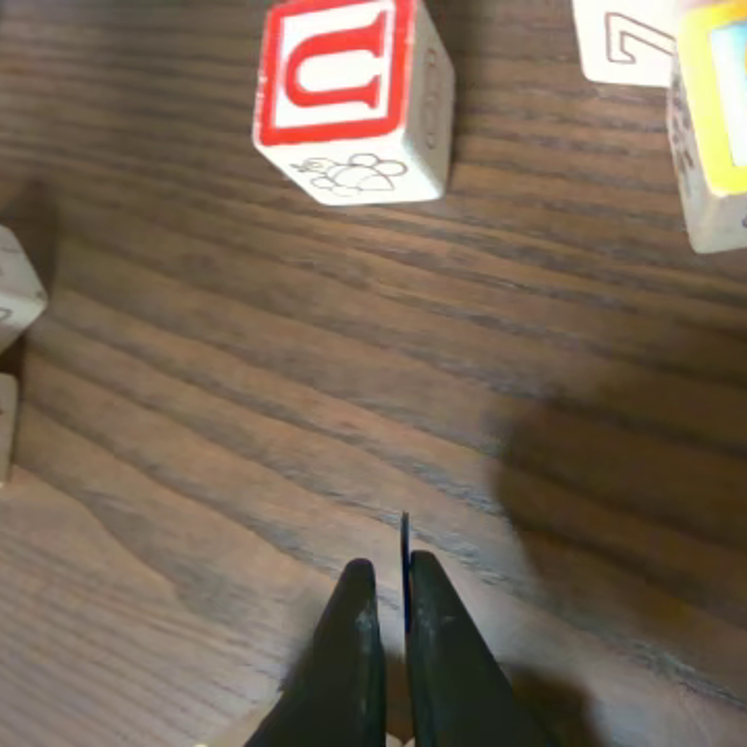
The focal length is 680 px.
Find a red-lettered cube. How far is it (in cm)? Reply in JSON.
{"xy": [353, 102], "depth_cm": 12.0}
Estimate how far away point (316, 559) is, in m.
0.14
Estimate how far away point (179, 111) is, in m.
0.17
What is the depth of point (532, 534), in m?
0.13
